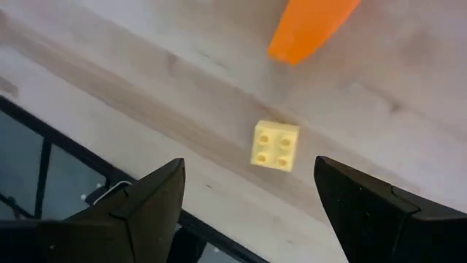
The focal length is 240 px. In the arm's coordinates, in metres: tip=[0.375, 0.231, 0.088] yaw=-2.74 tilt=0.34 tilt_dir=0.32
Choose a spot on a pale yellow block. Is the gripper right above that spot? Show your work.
Pale yellow block: pixel (276, 135)
Where the gripper would land: (282, 122)
Error right in the picture ≈ -0.002 m
Error up in the picture ≈ -0.008 m
Picture right, in the arm's axes = (cos(yaw), sin(yaw)) = (cos(-2.74), sin(-2.74)) = (-0.920, -0.391)
Picture up, in the arm's axes = (-sin(yaw), cos(yaw)) = (0.391, -0.920)
Move = error right × picture right + error up × picture up = -0.002 × (-0.920, -0.391) + (-0.008) × (0.391, -0.920) = (-0.001, 0.008) m
New position = tip + move = (0.375, 0.231) + (-0.001, 0.008) = (0.374, 0.239) m
Distance to move = √((-0.001)² + 0.008²) = 0.008 m
Lined up (within 0.02 m)? 0.008 < 0.02, so yes
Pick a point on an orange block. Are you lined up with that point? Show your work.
Orange block: pixel (314, 17)
Where the gripper would land: (282, 122)
Error right in the picture ≈ 0.017 m
Error up in the picture ≈ 0.070 m
Picture right, in the arm's axes = (cos(yaw), sin(yaw)) = (cos(-2.74), sin(-2.74)) = (-0.920, -0.391)
Picture up, in the arm's axes = (-sin(yaw), cos(yaw)) = (0.391, -0.920)
Move = error right × picture right + error up × picture up = 0.017 × (-0.920, -0.391) + 0.070 × (0.391, -0.920) = (0.012, -0.071) m
New position = tip + move = (0.375, 0.231) + (0.012, -0.071) = (0.387, 0.160) m
Distance to move = √(0.012² + (-0.071)²) = 0.072 m
Lined up (within 0.02 m)? 0.072 ≥ 0.02, so no
